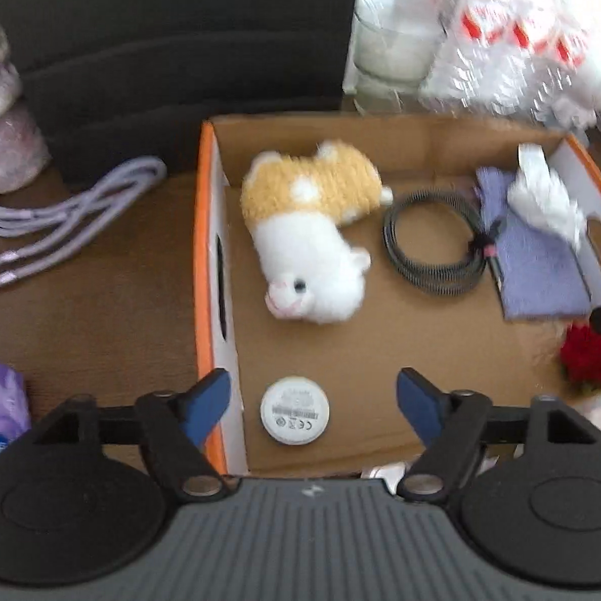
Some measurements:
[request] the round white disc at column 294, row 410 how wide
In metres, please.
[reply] 0.041m.
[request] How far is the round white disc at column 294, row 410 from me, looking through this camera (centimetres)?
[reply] 21.4cm.
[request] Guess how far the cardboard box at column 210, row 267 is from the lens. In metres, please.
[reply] 0.189m.
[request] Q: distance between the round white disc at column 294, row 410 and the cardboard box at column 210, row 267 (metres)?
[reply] 0.096m.
